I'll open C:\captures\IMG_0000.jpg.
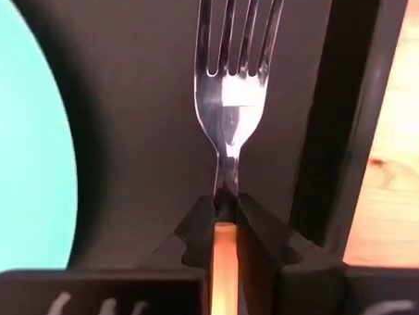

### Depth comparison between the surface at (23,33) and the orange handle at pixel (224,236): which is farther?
surface at (23,33)

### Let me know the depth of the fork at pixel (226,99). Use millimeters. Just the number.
103

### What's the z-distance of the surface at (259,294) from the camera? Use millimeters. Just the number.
70

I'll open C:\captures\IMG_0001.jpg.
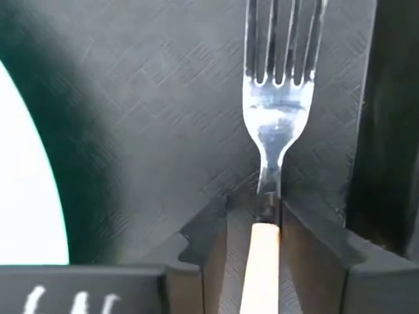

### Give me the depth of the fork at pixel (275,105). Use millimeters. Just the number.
99

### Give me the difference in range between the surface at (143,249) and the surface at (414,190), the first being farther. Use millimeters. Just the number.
34

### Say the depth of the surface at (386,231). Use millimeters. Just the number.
101

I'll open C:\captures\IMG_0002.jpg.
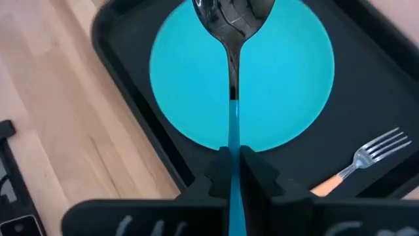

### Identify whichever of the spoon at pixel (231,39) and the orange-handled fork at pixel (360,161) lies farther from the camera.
orange-handled fork

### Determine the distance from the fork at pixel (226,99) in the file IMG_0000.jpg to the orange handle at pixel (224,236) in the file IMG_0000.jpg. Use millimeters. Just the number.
45

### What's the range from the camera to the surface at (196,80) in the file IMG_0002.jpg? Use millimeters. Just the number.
302

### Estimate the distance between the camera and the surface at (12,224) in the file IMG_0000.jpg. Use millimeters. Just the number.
147

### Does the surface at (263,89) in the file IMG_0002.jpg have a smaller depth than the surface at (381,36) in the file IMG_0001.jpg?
No

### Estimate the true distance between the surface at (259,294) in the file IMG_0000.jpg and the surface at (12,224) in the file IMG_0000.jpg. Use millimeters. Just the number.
136

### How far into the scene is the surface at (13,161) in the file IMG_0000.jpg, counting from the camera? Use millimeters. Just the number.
141

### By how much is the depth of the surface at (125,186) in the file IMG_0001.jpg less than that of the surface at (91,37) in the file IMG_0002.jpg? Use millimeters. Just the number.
197

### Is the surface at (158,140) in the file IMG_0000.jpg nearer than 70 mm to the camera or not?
No

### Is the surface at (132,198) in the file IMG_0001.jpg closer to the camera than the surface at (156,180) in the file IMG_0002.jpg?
Yes

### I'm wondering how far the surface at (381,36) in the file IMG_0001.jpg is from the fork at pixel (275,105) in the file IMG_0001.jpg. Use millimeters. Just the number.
42

